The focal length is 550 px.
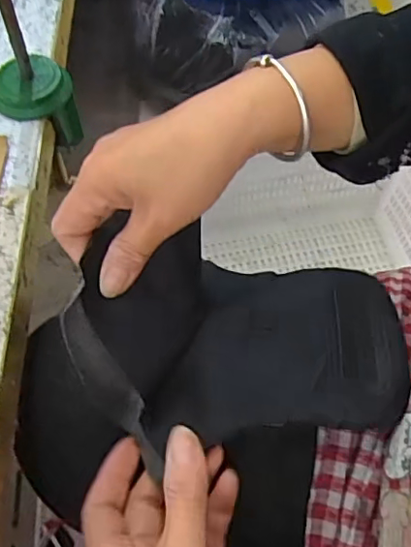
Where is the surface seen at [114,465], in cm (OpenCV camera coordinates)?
(-5.6, 11.4, 35.7)

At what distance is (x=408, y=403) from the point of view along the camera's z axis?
35.5 centimetres

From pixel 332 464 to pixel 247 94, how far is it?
241 millimetres

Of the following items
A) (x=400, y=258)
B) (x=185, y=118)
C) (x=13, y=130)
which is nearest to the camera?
(x=185, y=118)

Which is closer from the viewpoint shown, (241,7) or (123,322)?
(123,322)

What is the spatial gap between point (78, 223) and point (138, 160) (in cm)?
5.6

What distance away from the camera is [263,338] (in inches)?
13.79

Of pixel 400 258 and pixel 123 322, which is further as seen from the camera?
pixel 400 258

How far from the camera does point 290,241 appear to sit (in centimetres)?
119.7

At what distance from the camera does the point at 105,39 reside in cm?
156.6

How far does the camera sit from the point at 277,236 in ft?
3.928

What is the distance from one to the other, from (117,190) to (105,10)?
1480 mm

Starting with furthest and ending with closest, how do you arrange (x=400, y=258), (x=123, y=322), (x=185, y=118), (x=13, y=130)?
1. (x=400, y=258)
2. (x=13, y=130)
3. (x=123, y=322)
4. (x=185, y=118)

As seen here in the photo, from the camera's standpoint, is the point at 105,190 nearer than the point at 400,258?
Yes

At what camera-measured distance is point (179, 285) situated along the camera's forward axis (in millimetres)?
341

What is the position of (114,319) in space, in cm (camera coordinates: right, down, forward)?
(-5.3, 2.5, 32.6)

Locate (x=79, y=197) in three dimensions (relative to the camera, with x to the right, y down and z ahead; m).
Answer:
(-0.069, -0.042, 0.298)

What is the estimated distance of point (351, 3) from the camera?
1571 mm

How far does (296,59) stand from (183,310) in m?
0.161

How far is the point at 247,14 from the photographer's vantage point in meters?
1.156

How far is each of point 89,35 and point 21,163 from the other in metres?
1.317

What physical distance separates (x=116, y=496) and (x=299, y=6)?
1.115m

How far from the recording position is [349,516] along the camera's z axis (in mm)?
367
